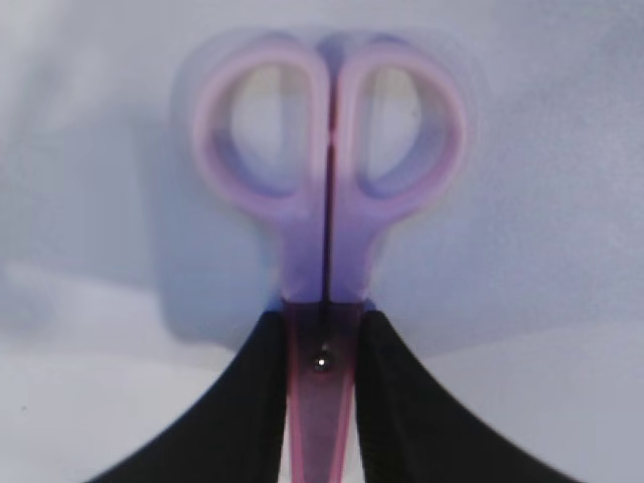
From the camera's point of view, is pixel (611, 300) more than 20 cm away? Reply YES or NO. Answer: NO.
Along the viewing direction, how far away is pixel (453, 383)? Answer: 13.0 cm.
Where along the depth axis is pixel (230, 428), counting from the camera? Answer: 7.2 cm.
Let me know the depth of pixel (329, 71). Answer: 9.2 cm.
